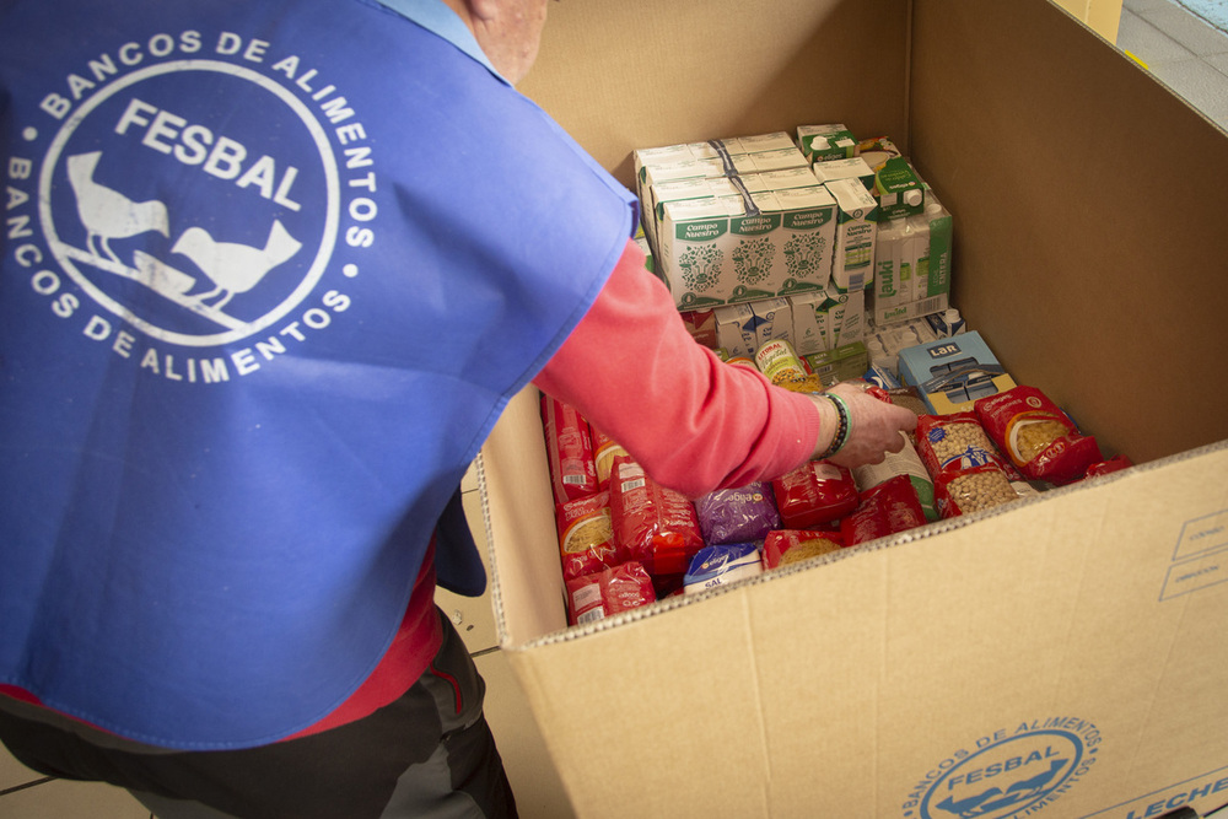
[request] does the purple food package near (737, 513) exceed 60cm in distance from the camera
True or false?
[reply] True
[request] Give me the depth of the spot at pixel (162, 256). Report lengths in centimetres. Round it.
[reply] 76cm
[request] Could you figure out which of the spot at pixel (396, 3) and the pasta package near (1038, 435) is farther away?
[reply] The pasta package near (1038, 435)
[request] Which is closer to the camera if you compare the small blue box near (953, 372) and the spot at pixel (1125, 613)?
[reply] The spot at pixel (1125, 613)
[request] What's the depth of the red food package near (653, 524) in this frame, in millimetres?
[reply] 1356mm
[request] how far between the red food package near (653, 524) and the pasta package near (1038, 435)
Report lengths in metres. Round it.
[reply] 0.49m
